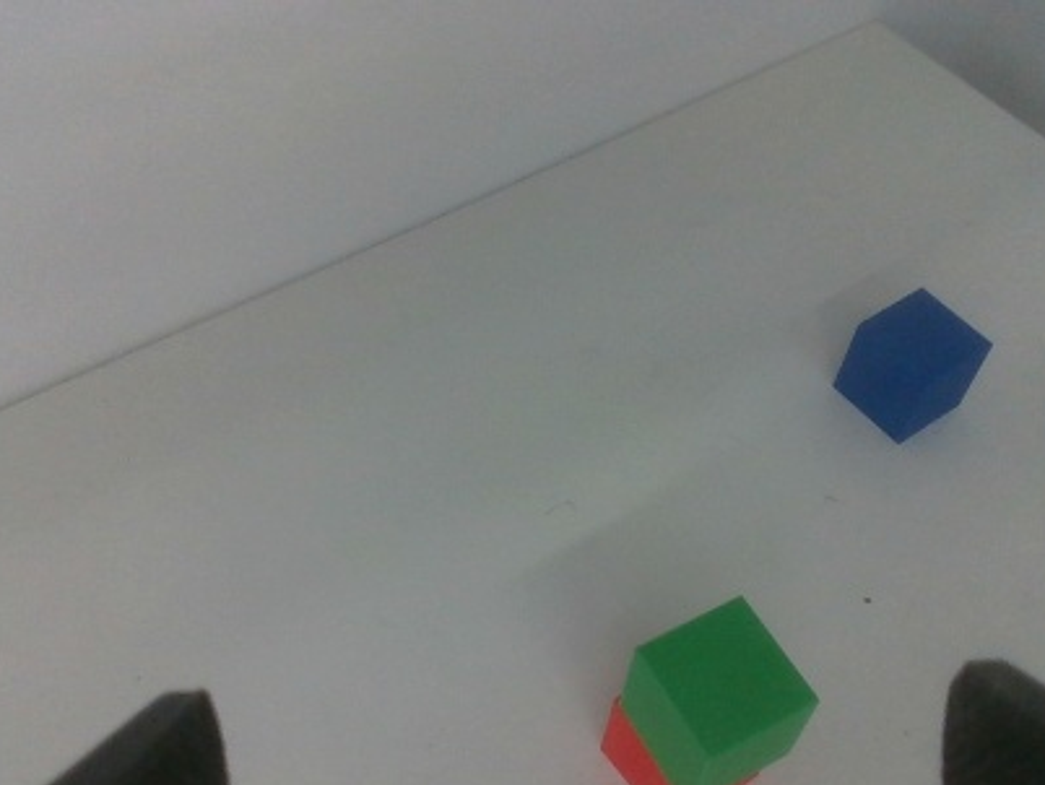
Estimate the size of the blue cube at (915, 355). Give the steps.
True size ≈ 6.9 cm
Opposite edges: (867, 414), (952, 312)
Apparent size = sqrt((952 - 867)^2 + (414 - 312)^2) = 133 px
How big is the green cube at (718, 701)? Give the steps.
True size ≈ 6.1 cm
Opposite edges: (674, 630), (760, 767)
Apparent size = sqrt((760 - 674)^2 + (767 - 630)^2) = 162 px
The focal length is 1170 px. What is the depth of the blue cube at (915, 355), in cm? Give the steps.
Depth = focal length * true size / apparent size = 1170 * 6.9 / 133 = 60.7 cm
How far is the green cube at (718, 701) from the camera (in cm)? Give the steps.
Depth = focal length * true size / apparent size = 1170 * 6.1 / 162 = 44.1 cm
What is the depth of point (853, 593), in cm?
57.8
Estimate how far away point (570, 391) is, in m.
0.651
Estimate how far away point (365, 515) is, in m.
0.593
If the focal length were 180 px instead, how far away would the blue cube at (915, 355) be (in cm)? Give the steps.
Depth = focal length * true size / apparent size = 180 * 6.9 / 133 = 9.3 cm
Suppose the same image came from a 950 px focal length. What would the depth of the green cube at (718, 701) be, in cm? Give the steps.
Depth = focal length * true size / apparent size = 950 * 6.1 / 162 = 35.8 cm
